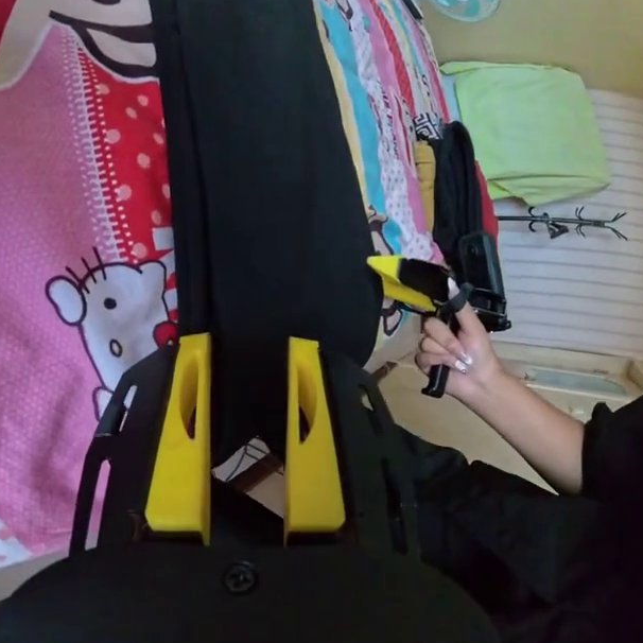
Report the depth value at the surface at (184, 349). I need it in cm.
10.1 centimetres
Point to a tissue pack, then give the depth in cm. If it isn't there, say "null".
null
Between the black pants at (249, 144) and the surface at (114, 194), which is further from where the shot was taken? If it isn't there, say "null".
the black pants at (249, 144)
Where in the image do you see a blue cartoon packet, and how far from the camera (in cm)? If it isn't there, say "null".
null
